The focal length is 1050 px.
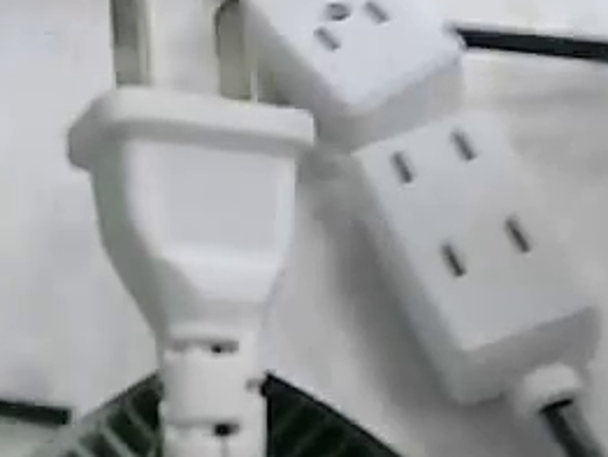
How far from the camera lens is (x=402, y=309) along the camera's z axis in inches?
7.36

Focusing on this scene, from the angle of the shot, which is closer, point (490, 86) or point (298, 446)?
point (298, 446)

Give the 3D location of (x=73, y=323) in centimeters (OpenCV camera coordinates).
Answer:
(-4.2, 1.7, 19.2)

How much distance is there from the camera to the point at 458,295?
0.176m

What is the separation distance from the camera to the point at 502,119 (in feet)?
0.695

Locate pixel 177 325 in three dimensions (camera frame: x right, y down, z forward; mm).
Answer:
(-14, 11, 117)

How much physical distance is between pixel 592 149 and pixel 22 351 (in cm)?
11.5

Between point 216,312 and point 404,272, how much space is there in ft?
0.227

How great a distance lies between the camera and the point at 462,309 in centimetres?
17.5

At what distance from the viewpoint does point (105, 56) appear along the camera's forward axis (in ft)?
0.735

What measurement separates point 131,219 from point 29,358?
0.268 ft

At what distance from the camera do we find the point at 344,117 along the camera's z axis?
197 mm

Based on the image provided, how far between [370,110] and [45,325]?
7.2 cm

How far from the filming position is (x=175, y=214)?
0.118 m

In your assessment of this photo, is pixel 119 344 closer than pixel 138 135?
No

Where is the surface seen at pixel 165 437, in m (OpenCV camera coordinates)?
(-0.015, 0.022, 0.114)

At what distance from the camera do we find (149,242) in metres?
0.116

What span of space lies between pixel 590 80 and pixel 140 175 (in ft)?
0.415

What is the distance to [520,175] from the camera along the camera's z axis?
186mm
